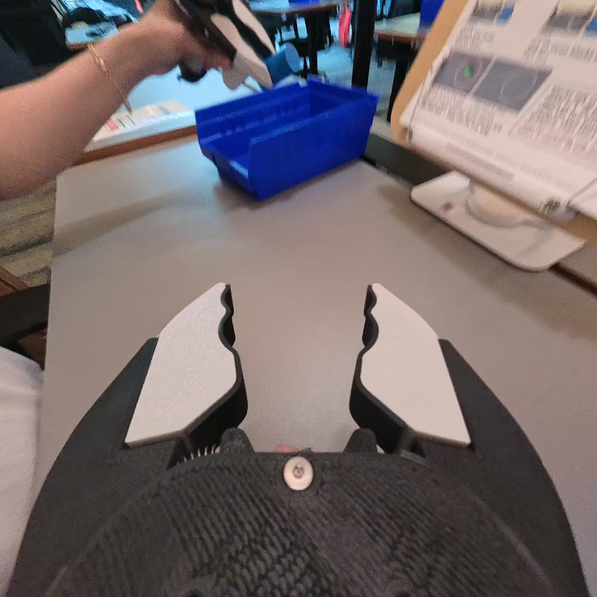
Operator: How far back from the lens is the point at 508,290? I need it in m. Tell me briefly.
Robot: Roughly 0.306 metres from the viewpoint.
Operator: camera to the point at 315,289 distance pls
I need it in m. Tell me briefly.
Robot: Approximately 0.324 metres.
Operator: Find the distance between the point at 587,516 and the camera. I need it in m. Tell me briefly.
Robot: It's about 0.180 metres away.
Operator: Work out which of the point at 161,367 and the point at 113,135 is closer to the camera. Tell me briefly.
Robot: It's the point at 161,367.
